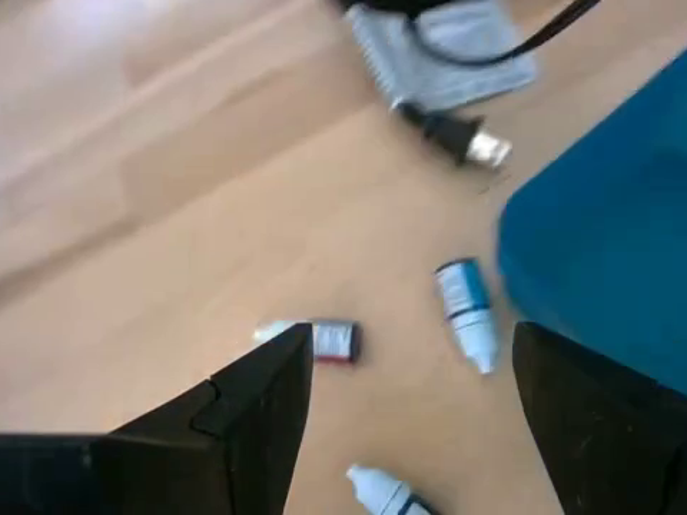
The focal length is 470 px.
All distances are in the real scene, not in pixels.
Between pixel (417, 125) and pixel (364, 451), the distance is 151 millimetres.
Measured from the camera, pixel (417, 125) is 220 millimetres away.
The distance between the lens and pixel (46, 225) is 273 millimetres.
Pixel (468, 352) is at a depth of 193 millimetres.
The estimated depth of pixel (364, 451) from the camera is 199 millimetres.
